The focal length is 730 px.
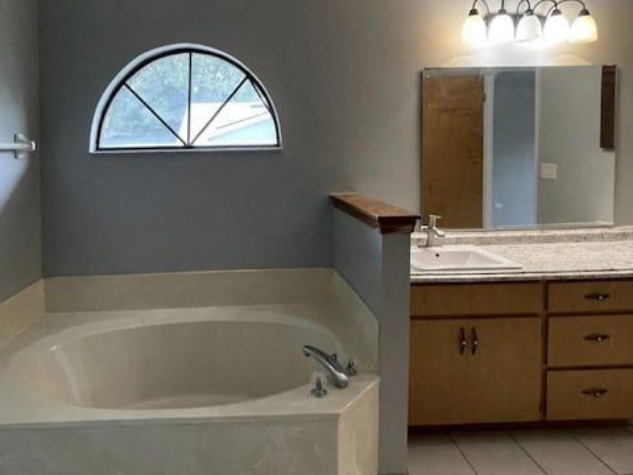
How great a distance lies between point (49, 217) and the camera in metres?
3.62

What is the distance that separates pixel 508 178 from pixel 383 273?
4.65 ft

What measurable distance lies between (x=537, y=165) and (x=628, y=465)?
1568 millimetres

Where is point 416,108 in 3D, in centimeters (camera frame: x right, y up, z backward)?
(51, 66, -374)

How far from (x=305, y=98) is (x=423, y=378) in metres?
1.52

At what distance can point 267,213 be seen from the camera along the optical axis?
12.3 ft

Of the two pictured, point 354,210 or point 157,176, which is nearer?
point 354,210

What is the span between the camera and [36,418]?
2271 mm

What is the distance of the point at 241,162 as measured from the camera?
12.2 ft

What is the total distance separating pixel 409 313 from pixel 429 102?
1.35 meters

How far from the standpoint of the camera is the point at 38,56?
139 inches

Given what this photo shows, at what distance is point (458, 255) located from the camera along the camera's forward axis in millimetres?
3612

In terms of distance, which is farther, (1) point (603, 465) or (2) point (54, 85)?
(2) point (54, 85)

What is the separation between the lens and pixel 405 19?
3.70 meters

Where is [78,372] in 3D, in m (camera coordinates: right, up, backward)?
(-1.04, -0.59, -3.19)

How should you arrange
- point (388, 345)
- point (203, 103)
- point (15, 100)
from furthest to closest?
point (203, 103) → point (15, 100) → point (388, 345)

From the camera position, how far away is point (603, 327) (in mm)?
3160

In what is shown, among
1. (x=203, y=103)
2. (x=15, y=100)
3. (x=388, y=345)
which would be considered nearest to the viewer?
(x=388, y=345)

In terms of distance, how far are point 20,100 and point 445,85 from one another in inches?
80.4

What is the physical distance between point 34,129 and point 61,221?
459 millimetres

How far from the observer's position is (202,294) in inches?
148

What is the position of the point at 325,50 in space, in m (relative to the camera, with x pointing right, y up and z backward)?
(0.04, 0.94, -3.68)

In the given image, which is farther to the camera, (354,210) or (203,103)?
(203,103)
